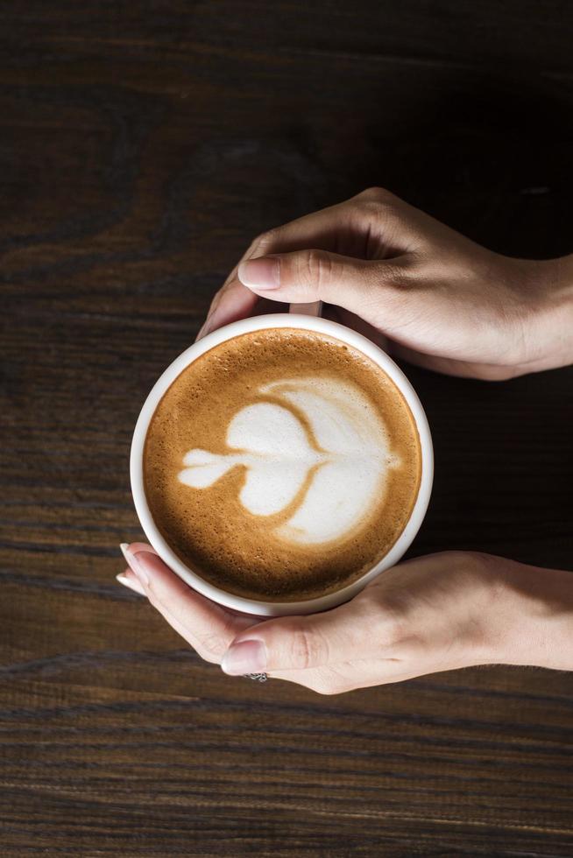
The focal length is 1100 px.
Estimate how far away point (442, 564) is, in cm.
39.8
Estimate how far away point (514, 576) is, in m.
0.412
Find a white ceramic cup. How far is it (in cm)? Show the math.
Position in the image: (216, 341)
Edges: (222, 604), (337, 326)
Size in pixels = sqrt((337 - 222)**2 + (604 - 326)**2) = 301 px
Physical size ~ 10.7 cm
Distance = focal length * physical size / size in pixels = 1100 * 10.7 / 301 = 39.1 cm
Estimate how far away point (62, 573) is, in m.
0.451
